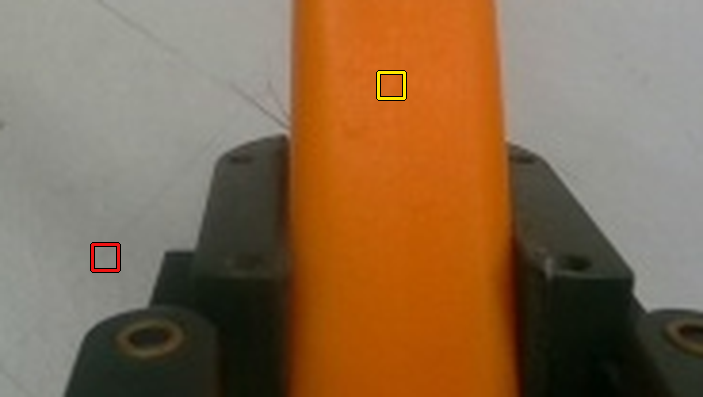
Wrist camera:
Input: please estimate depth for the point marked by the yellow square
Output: 9.0 centimetres
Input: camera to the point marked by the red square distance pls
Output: 20.7 centimetres
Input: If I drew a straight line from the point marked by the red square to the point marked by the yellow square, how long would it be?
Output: 13.7 centimetres
